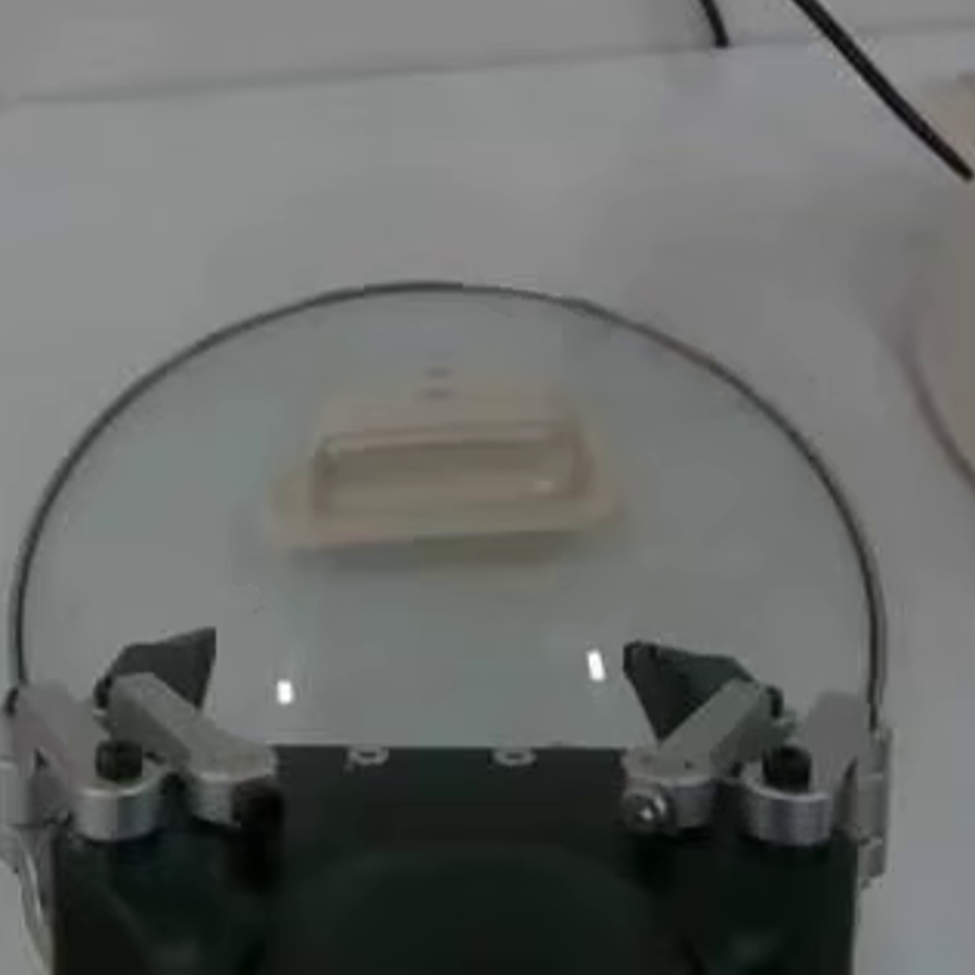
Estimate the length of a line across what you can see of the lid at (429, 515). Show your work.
True size ≈ 27.6 cm
Edges: (47, 515), (846, 515)
Apparent size = 846 - 47 = 799 px
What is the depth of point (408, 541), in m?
0.341
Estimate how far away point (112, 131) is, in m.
0.549
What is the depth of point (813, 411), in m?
0.384
